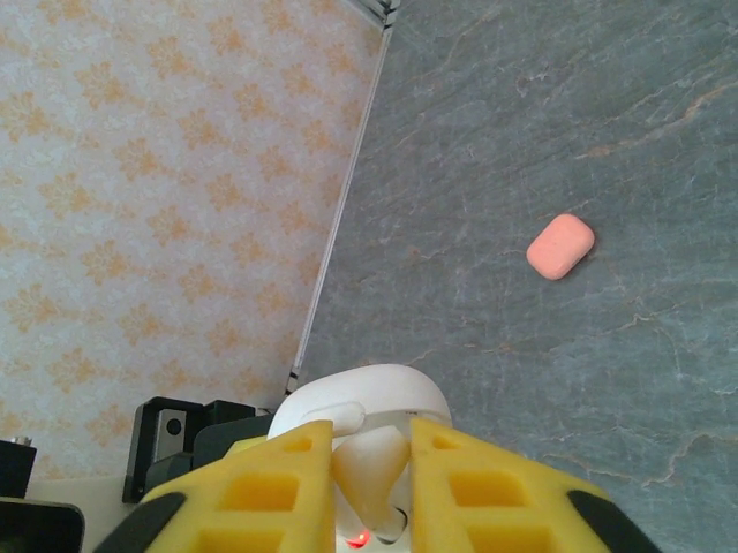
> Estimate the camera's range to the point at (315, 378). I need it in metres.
Approximately 0.663 m.
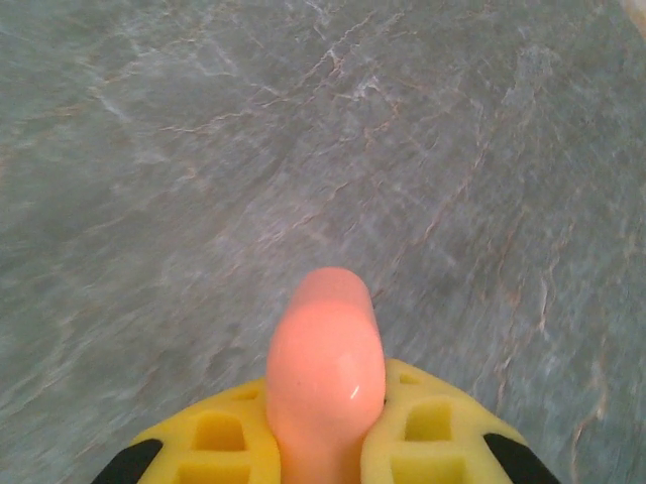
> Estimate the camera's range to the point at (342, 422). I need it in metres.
Approximately 0.061 m.
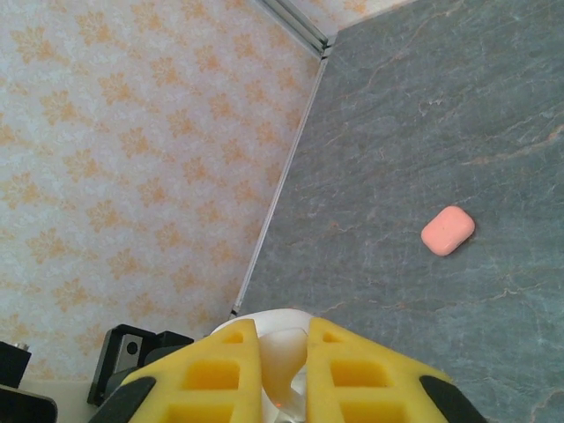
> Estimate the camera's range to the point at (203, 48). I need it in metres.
Approximately 0.676 m.
